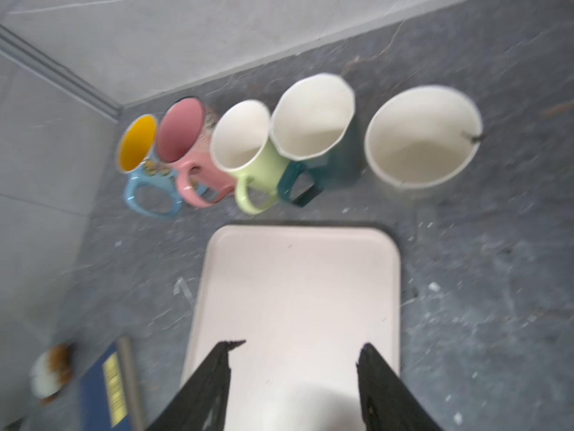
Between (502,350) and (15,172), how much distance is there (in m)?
0.868

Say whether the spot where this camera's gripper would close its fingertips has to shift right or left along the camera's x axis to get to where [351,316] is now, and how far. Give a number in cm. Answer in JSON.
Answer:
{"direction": "right", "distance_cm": 6.8}

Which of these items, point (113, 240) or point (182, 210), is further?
point (113, 240)

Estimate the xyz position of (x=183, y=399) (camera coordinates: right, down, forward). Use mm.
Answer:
(-28, 47, 67)

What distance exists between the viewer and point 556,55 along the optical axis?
9.60 inches

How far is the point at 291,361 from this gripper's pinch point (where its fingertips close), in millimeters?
221

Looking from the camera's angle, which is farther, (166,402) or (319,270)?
(166,402)

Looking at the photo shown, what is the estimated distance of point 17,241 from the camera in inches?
21.50

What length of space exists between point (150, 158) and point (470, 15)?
448 millimetres

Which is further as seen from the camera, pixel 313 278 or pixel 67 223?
pixel 67 223

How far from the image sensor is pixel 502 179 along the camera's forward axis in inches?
9.36

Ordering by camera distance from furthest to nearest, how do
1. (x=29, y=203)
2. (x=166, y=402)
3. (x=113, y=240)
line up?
(x=29, y=203) → (x=113, y=240) → (x=166, y=402)

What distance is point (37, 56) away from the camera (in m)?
0.559

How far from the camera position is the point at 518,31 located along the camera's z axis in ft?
0.874

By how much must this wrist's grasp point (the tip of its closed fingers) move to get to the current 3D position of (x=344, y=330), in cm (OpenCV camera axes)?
(6.1, 7.0, 17.3)

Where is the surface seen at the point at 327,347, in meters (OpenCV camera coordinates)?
(0.046, 0.140, 0.272)

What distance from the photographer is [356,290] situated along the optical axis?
0.896ft

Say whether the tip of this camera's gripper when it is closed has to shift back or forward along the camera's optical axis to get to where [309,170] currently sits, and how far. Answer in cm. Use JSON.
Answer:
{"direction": "forward", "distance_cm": 14.7}

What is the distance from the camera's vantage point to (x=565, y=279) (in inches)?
7.86

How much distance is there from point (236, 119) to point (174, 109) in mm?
92

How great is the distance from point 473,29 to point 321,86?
0.743 ft

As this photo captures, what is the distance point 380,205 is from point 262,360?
0.230 metres

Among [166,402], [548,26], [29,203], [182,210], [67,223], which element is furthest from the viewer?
[67,223]

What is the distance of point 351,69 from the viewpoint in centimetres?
35.7

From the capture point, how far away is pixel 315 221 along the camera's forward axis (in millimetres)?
321

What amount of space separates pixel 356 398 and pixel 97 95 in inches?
33.18

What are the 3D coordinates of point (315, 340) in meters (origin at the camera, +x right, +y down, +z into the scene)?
(0.033, 0.136, 0.280)
